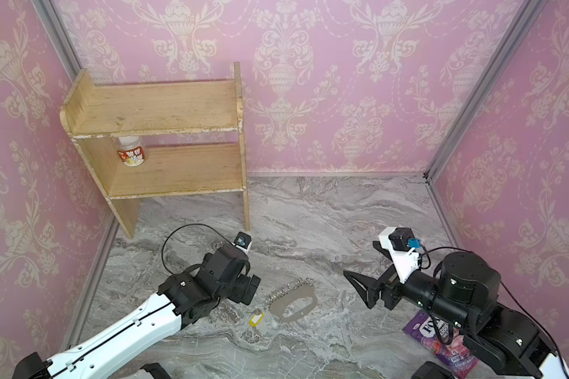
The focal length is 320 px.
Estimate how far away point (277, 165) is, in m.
1.245
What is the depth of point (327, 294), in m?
0.923
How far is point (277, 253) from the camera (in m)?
1.013
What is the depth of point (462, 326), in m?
0.495
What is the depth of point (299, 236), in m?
1.054
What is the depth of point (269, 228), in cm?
107.7
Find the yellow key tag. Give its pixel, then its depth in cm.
(255, 320), 87.2 cm
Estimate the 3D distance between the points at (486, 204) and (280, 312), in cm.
71.0
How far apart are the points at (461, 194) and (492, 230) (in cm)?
18.6
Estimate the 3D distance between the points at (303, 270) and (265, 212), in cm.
25.4
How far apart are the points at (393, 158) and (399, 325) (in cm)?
63.2
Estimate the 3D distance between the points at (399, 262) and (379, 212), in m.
0.622
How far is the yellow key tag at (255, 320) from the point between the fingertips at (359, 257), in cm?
38.0
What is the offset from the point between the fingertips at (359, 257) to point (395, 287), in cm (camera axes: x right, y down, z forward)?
3.2, 3.5, -9.6
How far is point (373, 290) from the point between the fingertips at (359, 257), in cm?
10.9
